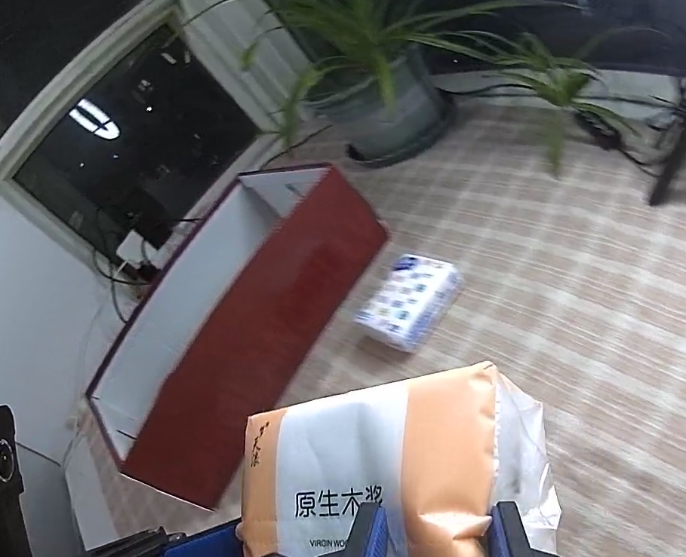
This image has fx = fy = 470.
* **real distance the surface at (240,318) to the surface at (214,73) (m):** 0.607
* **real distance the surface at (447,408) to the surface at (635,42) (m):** 0.463
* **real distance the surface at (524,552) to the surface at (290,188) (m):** 0.456
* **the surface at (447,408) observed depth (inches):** 4.8
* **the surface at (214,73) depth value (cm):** 78.3
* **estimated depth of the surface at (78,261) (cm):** 66.5
